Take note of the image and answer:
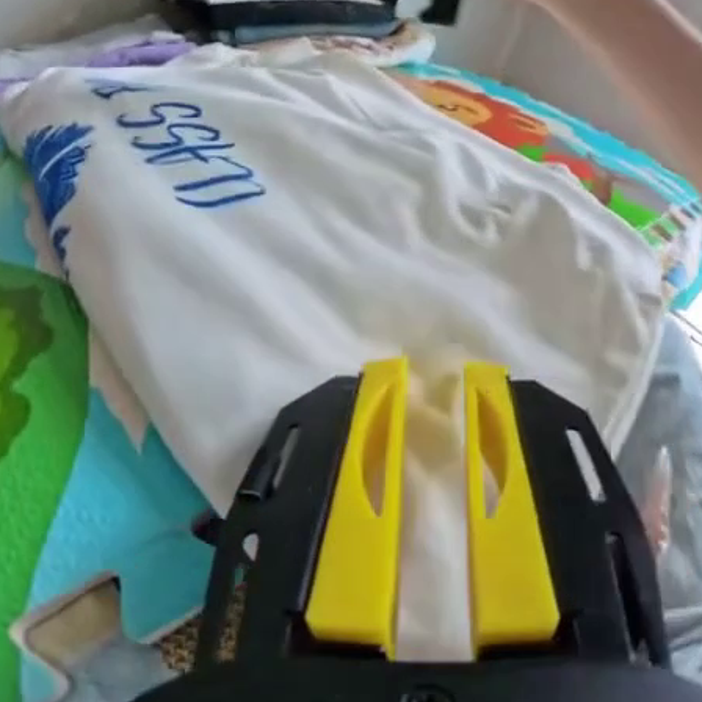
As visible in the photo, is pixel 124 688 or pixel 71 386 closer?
pixel 124 688

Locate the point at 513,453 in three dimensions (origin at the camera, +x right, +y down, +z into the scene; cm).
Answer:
(3.3, 2.1, 8.4)

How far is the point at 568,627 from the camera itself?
0.178 feet

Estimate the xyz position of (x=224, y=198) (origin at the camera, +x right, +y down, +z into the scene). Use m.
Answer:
(-0.078, -0.091, 0.257)

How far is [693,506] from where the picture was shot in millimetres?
374

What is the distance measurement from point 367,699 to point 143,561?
15.0cm

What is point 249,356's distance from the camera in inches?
8.03

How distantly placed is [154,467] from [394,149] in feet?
0.907

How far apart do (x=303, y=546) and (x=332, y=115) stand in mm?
376

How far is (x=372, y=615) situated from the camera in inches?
2.43

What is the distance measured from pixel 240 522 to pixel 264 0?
90.6 cm

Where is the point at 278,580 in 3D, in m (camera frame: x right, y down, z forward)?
(-0.014, 0.038, 0.069)

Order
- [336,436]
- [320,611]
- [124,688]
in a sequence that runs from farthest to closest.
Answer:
1. [124,688]
2. [336,436]
3. [320,611]

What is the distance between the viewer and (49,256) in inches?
10.55

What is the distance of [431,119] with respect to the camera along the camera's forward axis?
1.331 ft

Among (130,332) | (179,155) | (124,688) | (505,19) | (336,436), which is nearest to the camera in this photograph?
(336,436)

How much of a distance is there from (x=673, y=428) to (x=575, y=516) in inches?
19.64

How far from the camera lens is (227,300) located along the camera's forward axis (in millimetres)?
215

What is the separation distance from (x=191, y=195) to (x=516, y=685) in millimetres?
271

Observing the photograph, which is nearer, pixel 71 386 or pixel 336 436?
pixel 336 436

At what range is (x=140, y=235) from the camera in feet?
0.718

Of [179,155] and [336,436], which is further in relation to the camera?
[179,155]

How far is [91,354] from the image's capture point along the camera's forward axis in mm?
217
